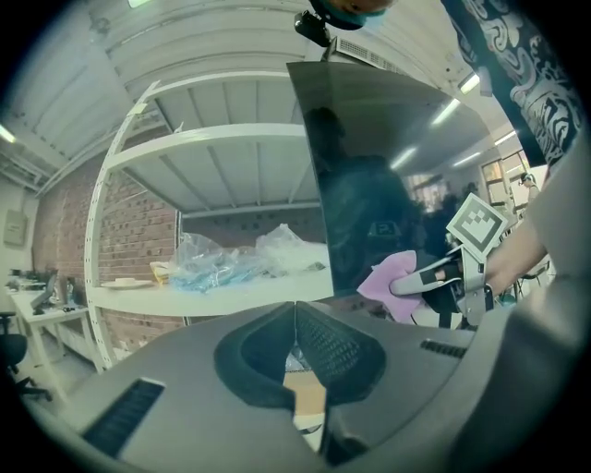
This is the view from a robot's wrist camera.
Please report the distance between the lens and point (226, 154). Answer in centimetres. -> 42.8 centimeters
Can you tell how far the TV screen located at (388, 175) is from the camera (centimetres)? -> 26.0 centimeters
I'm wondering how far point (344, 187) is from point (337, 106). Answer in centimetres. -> 22.9 centimeters
